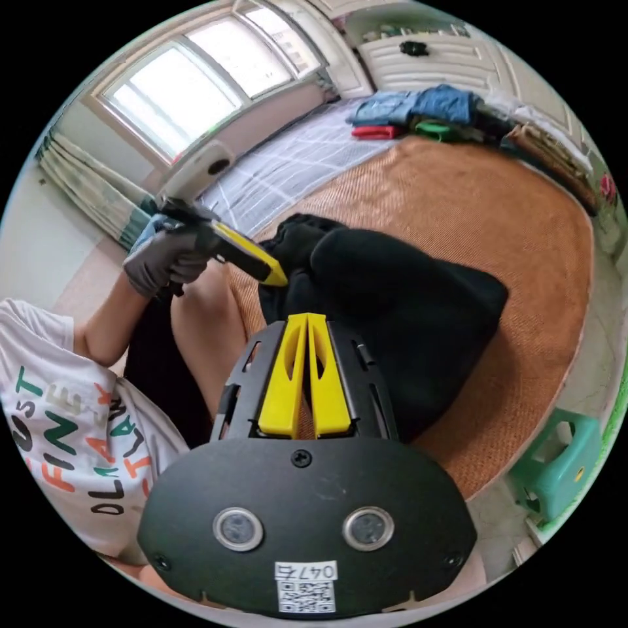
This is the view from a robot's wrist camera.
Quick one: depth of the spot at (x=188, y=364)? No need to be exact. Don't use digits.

Two hundred seventy-three millimetres.

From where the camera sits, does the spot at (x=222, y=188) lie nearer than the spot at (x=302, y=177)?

No.

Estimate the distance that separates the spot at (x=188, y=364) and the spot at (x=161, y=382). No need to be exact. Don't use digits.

Sixty-four millimetres.

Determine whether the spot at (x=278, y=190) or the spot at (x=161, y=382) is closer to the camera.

The spot at (x=161, y=382).

